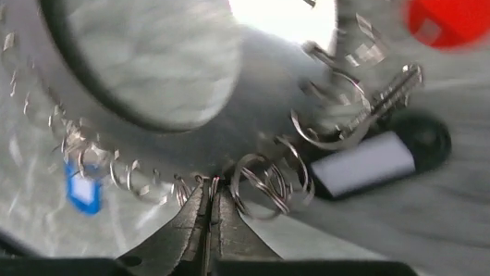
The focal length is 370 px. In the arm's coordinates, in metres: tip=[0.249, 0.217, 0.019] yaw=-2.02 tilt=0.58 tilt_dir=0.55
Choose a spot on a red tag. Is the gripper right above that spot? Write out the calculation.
Red tag: at (463, 0)
Going straight down, the gripper lands at: (222, 180)
Offset right in the picture ≈ 0.067 m
Offset up in the picture ≈ 0.079 m
Picture right, in the arm's axes = (cos(yaw), sin(yaw)) = (cos(-2.02), sin(-2.02)) = (-0.434, -0.901)
Picture up, in the arm's axes = (-sin(yaw), cos(yaw)) = (0.901, -0.434)
Move = offset right × picture right + offset up × picture up = 0.067 × (-0.434, -0.901) + 0.079 × (0.901, -0.434) = (0.042, -0.095) m
Target = tip + move = (0.249, 0.217) + (0.042, -0.095) = (0.291, 0.122) m
Length of the move = √(0.042² + (-0.095)²) = 0.104 m
Lined up (within 0.02 m)? 0.104 ≥ 0.02, so no
